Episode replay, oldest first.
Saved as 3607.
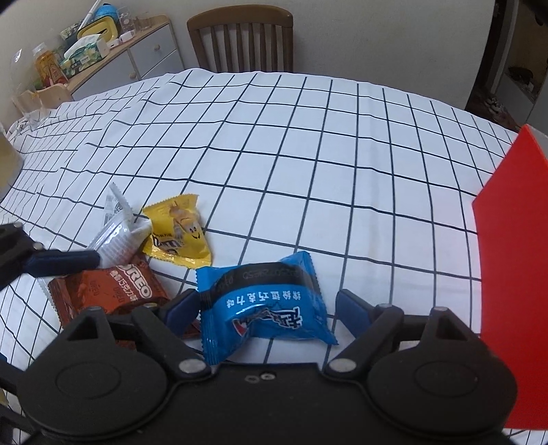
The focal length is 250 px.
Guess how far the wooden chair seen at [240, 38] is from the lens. Estimated at 0.768 meters.
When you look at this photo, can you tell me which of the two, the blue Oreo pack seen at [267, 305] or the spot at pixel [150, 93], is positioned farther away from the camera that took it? The spot at pixel [150, 93] is further away.
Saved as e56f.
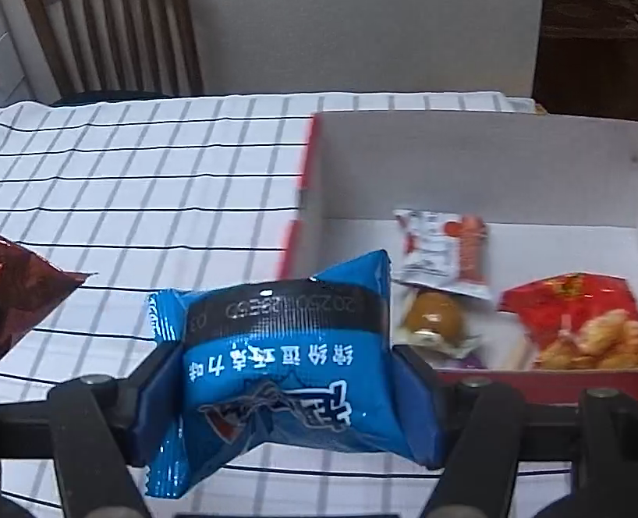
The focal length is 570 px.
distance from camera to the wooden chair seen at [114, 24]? Depth: 1.184 meters.
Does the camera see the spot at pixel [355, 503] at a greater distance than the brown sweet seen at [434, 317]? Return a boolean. false
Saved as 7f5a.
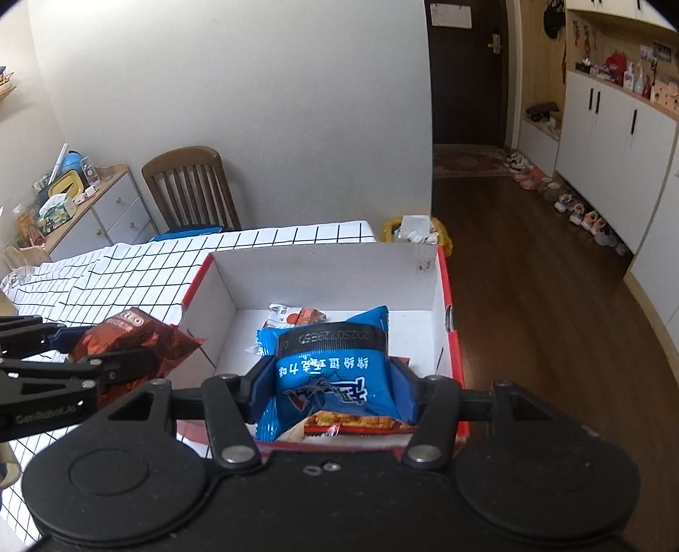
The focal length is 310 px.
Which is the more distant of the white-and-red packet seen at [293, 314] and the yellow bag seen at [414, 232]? the yellow bag
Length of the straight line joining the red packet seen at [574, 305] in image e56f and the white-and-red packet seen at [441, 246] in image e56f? Straight line: 0.109 meters.
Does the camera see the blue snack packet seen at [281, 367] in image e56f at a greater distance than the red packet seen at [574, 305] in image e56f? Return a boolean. false
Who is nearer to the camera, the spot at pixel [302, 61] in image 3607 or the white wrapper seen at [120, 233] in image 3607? The white wrapper seen at [120, 233] in image 3607 is in front.
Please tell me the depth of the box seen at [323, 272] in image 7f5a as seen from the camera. Its depth is about 0.370 meters.
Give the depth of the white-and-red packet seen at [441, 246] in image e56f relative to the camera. Approximately 0.409 meters.
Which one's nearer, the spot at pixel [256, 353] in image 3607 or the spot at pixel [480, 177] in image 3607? That's the spot at pixel [256, 353] in image 3607.
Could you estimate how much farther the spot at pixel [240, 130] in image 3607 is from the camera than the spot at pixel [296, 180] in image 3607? Estimated 0.044 meters.
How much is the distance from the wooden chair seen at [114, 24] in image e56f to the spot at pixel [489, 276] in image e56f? Around 1.101 meters, point to point.
